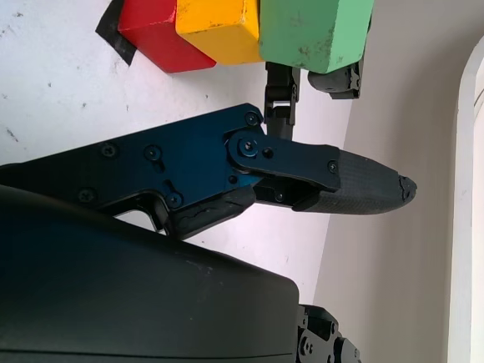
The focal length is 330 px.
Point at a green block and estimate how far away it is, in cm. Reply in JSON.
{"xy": [312, 35], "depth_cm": 18.5}
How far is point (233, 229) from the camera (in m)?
0.38
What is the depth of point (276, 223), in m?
0.50
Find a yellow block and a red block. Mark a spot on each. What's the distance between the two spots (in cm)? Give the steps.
Yellow block: pixel (219, 27), depth ≈ 18.4 cm
Red block: pixel (148, 20), depth ≈ 20.1 cm
Difference in the image plane ≈ 4.9 cm
Depth difference = 20.1 - 18.4 = 1.7 cm
Distance = √(difference in the image plane² + depth difference²) = √(4.9² + 1.7²) = 5.2 cm
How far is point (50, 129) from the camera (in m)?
0.18
